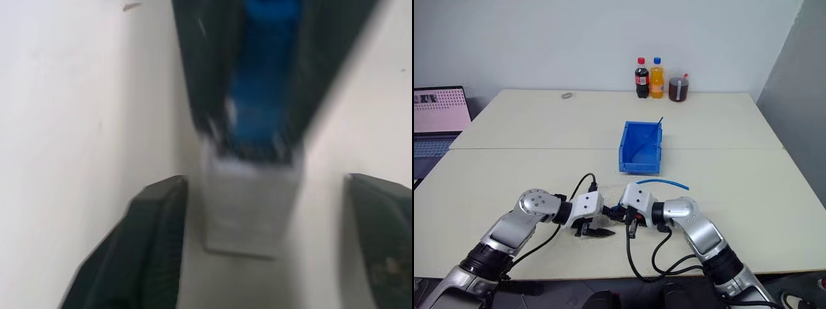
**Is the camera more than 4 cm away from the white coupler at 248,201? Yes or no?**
Yes.

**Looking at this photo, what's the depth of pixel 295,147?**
It's roughly 6.9 cm from the lens.

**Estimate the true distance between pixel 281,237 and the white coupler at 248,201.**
The distance is about 2.0 cm.

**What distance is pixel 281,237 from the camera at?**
Estimated at 9.3 cm.

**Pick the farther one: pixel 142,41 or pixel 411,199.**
Pixel 142,41 is deeper.

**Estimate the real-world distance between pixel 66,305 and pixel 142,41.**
Somewhere around 9.5 cm.

